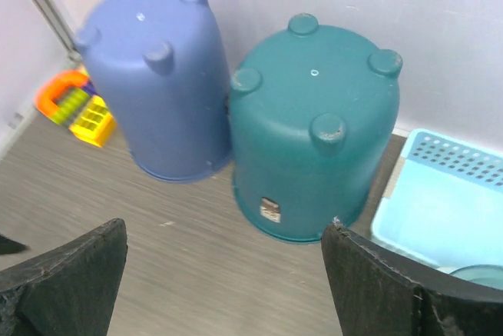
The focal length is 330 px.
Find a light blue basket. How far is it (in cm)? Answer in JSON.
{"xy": [468, 211], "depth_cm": 55.1}
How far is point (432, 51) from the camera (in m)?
0.49
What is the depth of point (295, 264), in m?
0.55
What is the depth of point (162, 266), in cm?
57.3
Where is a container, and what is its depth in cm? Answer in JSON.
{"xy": [314, 94], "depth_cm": 36.1}
